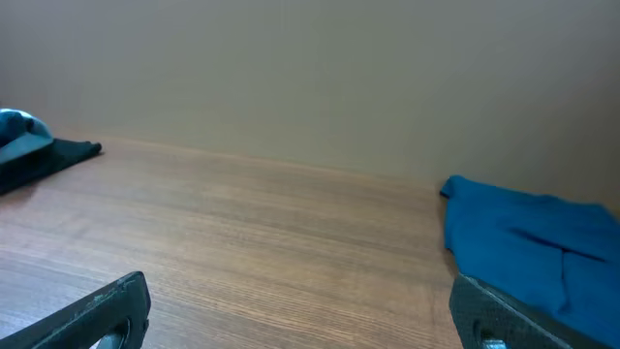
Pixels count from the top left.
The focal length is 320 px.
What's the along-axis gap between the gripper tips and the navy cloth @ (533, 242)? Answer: 26.1 cm.
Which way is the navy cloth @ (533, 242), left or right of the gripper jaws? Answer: Right.
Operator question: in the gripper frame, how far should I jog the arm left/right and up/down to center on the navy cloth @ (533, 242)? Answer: 29.3 cm right / 17.9 cm down.
